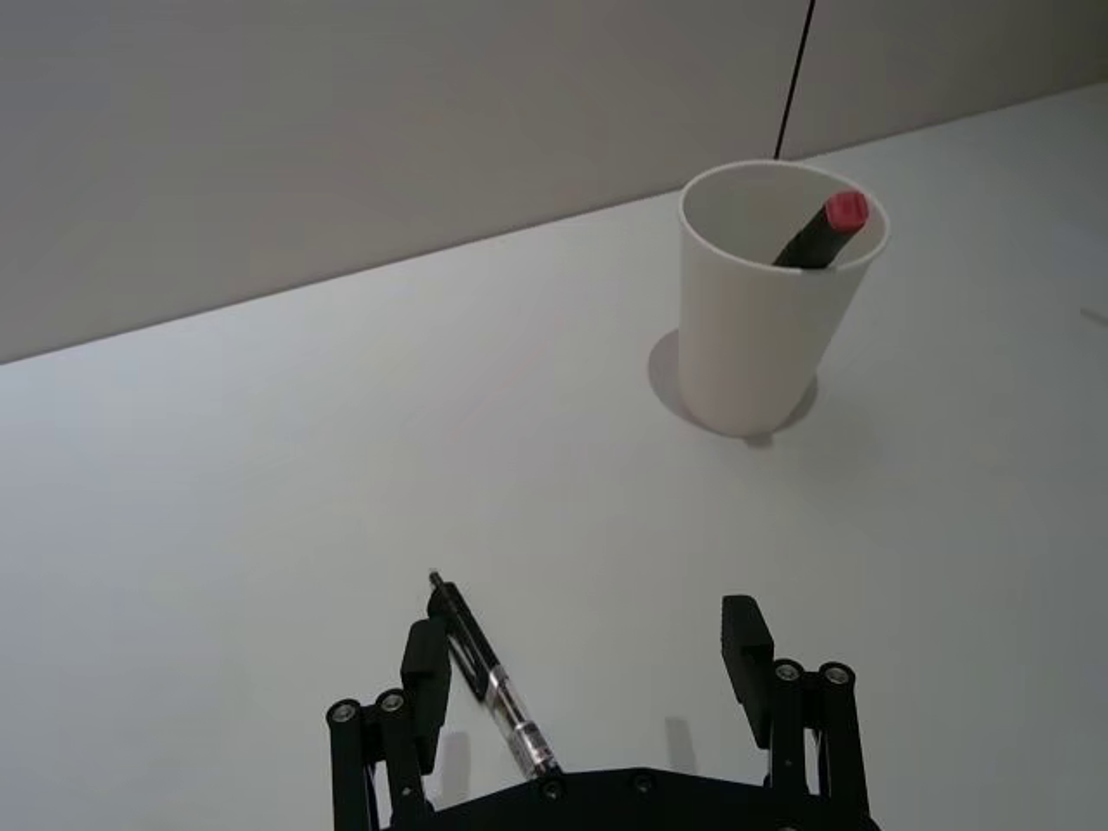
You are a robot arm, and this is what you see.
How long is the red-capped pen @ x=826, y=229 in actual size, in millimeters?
about 37 millimeters
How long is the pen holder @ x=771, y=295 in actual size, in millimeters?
about 122 millimeters
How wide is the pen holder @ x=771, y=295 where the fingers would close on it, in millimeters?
about 72 millimeters
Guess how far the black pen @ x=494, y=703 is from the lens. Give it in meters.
about 0.255 meters
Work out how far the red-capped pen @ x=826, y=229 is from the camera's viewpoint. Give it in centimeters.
about 23.5 centimeters
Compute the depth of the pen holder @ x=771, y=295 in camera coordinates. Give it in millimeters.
about 266 millimeters
